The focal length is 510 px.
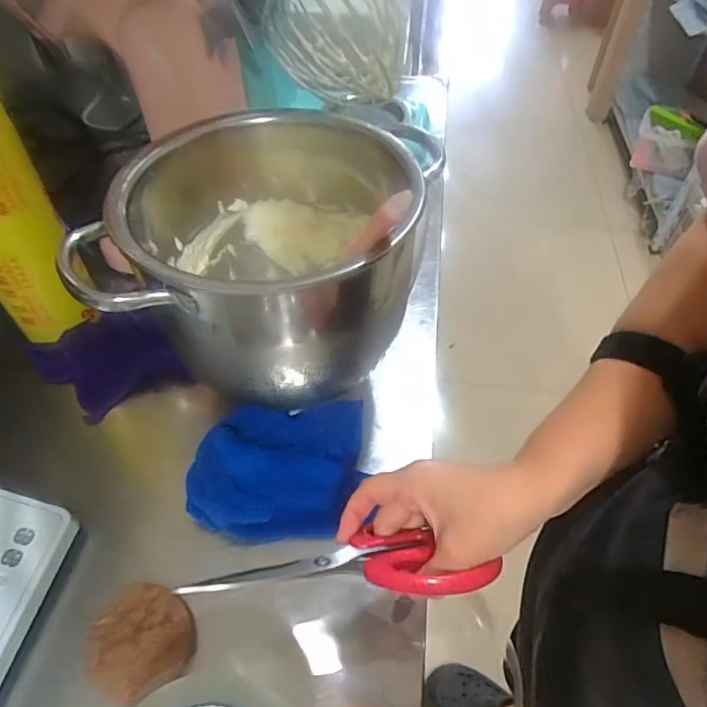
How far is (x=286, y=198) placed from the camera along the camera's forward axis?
511 mm

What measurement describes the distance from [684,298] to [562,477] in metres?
0.131

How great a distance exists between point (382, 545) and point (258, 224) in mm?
338

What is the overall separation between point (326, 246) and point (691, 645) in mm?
435

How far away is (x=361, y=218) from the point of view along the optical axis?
0.498 m

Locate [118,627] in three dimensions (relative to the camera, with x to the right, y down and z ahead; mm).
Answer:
(-171, 200, 375)

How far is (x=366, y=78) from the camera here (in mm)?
513

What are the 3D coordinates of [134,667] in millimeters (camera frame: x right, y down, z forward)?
(-150, 215, 352)

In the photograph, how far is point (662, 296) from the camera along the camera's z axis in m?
0.318

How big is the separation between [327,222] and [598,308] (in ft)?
6.320

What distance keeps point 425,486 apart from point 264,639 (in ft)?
0.751

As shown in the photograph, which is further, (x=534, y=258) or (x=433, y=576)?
(x=534, y=258)

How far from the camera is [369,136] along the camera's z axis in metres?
0.430

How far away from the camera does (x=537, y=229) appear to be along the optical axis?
214.8cm

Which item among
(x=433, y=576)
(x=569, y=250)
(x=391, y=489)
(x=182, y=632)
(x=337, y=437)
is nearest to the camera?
(x=433, y=576)

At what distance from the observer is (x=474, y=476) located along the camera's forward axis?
316 millimetres

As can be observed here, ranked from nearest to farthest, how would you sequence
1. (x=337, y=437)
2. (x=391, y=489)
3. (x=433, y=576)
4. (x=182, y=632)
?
(x=433, y=576), (x=391, y=489), (x=182, y=632), (x=337, y=437)

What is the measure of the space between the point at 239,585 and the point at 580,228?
2.178 metres

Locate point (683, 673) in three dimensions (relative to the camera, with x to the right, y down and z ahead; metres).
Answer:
(0.171, 0.165, 0.266)

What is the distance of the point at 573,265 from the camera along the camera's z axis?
6.949 feet

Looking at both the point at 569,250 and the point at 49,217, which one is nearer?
the point at 49,217

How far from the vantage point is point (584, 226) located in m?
2.117

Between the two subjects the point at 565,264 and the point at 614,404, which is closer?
the point at 614,404
